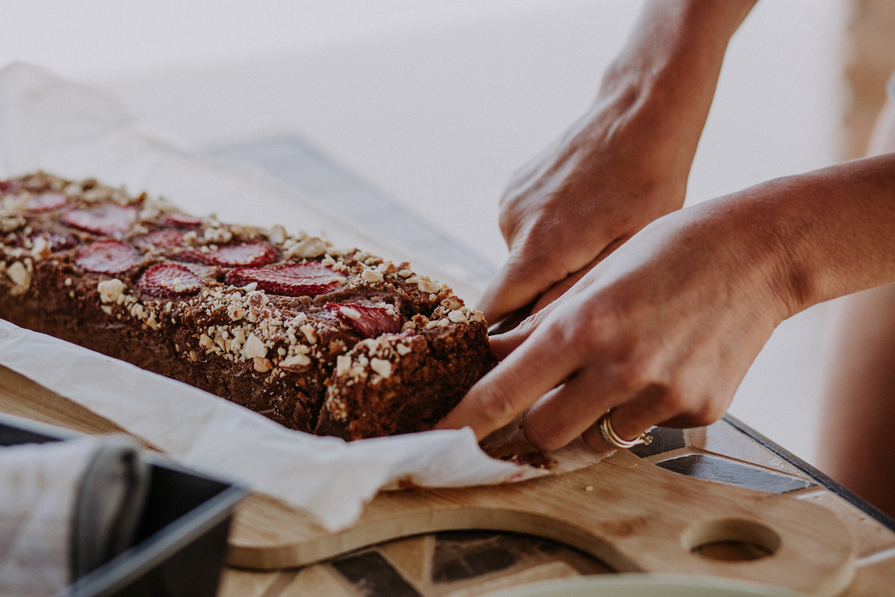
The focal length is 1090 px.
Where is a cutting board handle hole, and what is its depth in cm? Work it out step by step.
Pixel: (730, 539)
Edge pixels: (681, 537), (779, 542)
Apparent size = √((779 − 681)² + (542 − 537)²) = 98 px
True size ≈ 3.1 cm
Depth = focal length × true size ÷ apparent size = 1090 × 3.1 ÷ 98 = 34.5 cm
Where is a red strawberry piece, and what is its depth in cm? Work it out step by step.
Pixel: (289, 278)
Edge pixels: (226, 276), (343, 279)
Apparent size = √((343 − 226)² + (279 − 276)²) = 117 px
True size ≈ 4.5 cm
Depth = focal length × true size ÷ apparent size = 1090 × 4.5 ÷ 117 = 41.9 cm
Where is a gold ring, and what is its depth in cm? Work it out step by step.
Pixel: (615, 437)
Edge pixels: (597, 423), (649, 444)
Apparent size = √((649 − 597)² + (444 − 423)²) = 56 px
True size ≈ 1.9 cm
Depth = focal length × true size ÷ apparent size = 1090 × 1.9 ÷ 56 = 37.0 cm
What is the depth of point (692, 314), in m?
0.34
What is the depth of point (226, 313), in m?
0.40
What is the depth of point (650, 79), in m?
0.46
